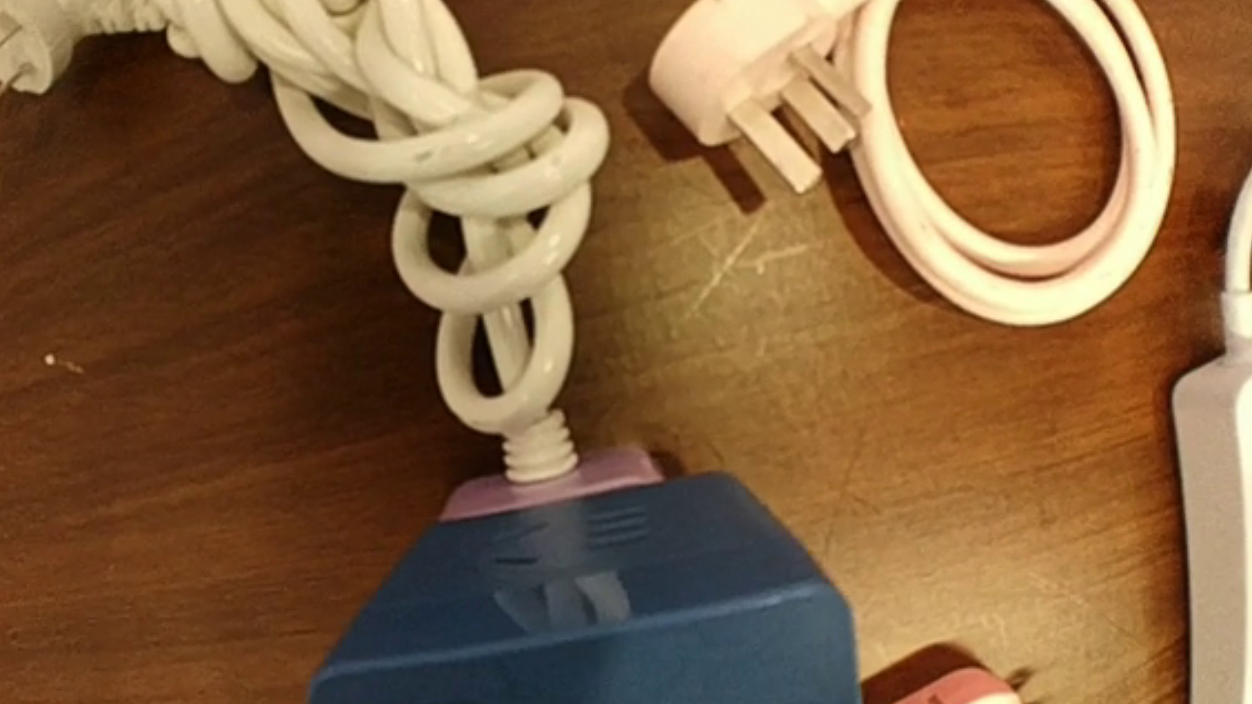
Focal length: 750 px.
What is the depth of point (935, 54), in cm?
15.7
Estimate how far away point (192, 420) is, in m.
0.158
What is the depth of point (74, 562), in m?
0.160
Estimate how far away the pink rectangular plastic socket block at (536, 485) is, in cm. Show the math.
Physical size ≈ 4.2 cm
Edge pixels: (446, 503), (655, 462)
Size in the image = √((655 − 446)² + (503 − 462)²) = 213 px
Distance from the camera = focal length × physical size / size in the image = 750 × 4.2 / 213 = 14.8 cm
